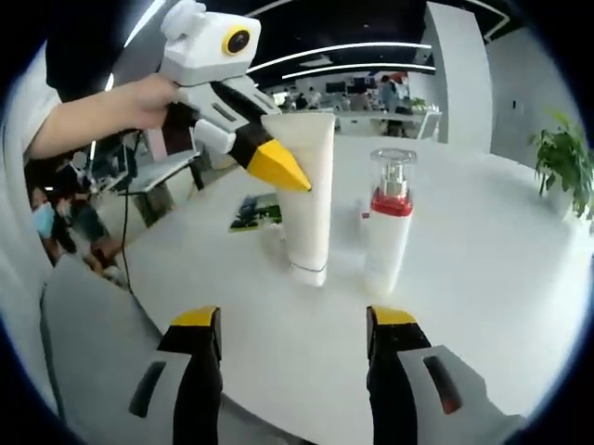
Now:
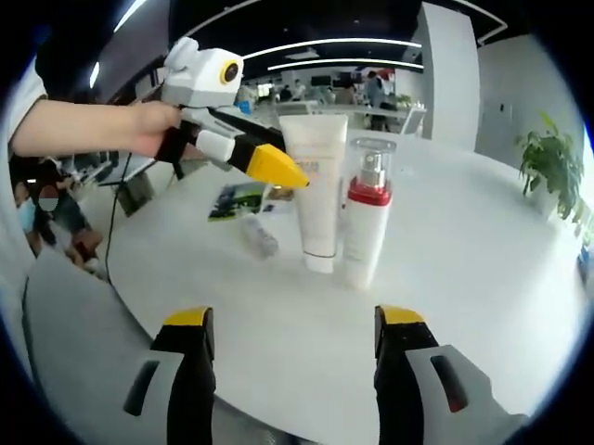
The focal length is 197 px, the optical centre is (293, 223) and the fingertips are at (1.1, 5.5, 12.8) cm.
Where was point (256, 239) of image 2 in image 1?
[279, 249]
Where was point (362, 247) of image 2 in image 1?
[385, 257]
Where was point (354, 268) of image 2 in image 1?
[376, 277]
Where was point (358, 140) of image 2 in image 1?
[380, 151]
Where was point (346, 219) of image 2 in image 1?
[369, 229]
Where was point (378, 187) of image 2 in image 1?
[400, 198]
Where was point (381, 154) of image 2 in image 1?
[403, 164]
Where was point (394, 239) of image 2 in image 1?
[416, 248]
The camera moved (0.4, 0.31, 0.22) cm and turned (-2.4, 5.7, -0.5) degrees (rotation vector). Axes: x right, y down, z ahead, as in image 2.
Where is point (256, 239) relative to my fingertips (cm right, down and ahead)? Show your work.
Same point in image 1: (279, 249)
Lens distortion: small
Corrected for the turn = (279, 249) rotated by (2.4, -5.7, 0.5) degrees = (259, 241)
Parallax in x = 259 - 256 = 3 px, too small to triangulate
Depth by eye ≈ 28.3 cm
Right of the camera = (x - centre x) · depth / focal length = (256 - 293) · 28.3 / 197 = -5.3 cm
Down from the camera = (y - centre y) · depth / focal length = (239 - 223) · 28.3 / 197 = 2.3 cm
From the fingertips = (right, down, depth) - fingertips = (-5.3, 2.3, 28.3) - (1.1, 5.5, 12.8) = (-6.4, -3.2, 15.5) cm
Between the fingers? no
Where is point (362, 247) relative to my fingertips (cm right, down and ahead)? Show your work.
Same point in image 1: (385, 257)
Lens distortion: small
Corrected for the turn = (385, 257) rotated by (2.4, -5.7, 0.5) degrees = (361, 248)
Parallax in x = 361 - 362 = -1 px, too small to triangulate
Depth by eye ≈ 18.2 cm
Right of the camera ≈ 6.7 cm
Down from the camera ≈ 2.4 cm
From the fingertips = (right, down, depth) - fingertips = (6.7, 2.4, 18.2) - (1.1, 5.5, 12.8) = (5.6, -3.1, 5.4) cm
Between the fingers? no
